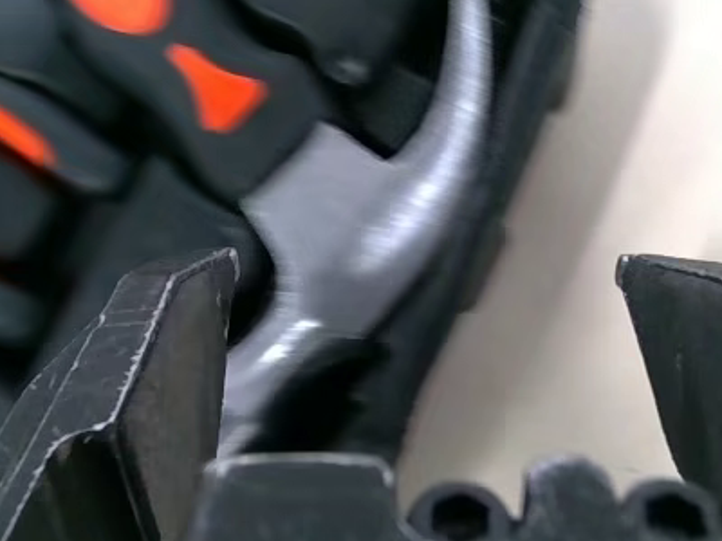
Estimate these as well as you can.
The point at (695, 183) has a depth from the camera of 5.4 inches.
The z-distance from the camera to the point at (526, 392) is 5.3 inches.
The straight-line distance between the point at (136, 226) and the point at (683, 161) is 4.5 inches.
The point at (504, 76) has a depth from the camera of 5.3 inches.
